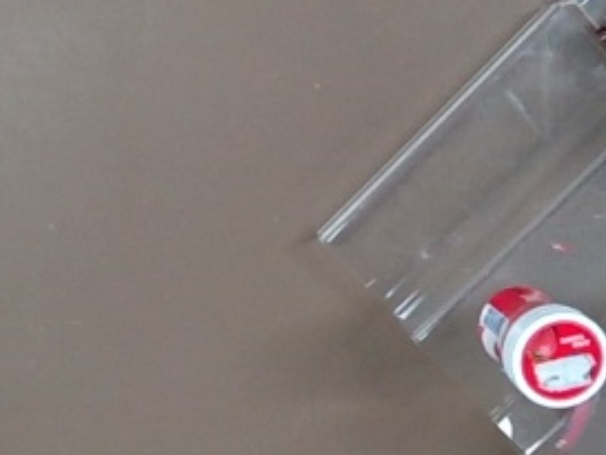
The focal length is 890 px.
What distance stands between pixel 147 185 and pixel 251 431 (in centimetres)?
19.4

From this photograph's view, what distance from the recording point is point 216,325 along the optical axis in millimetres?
629

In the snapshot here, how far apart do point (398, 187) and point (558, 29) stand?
148 millimetres

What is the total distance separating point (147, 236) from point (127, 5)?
16.0 centimetres

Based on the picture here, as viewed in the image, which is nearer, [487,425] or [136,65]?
[136,65]

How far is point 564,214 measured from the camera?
0.619 meters

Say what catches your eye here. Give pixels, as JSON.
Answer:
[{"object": "clear snack stand", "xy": [598, 156]}]

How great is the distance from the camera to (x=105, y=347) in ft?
2.066

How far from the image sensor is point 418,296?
629 millimetres

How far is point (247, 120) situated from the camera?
0.611 metres

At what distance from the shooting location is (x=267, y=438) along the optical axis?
641 mm

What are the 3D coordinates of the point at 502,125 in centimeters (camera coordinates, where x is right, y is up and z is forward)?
(13.6, 7.0, 61.2)

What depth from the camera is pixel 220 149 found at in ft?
2.010

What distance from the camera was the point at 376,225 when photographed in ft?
2.033

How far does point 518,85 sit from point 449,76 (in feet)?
0.152

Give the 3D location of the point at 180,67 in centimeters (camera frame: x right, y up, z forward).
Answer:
(-8.4, 11.0, 60.5)
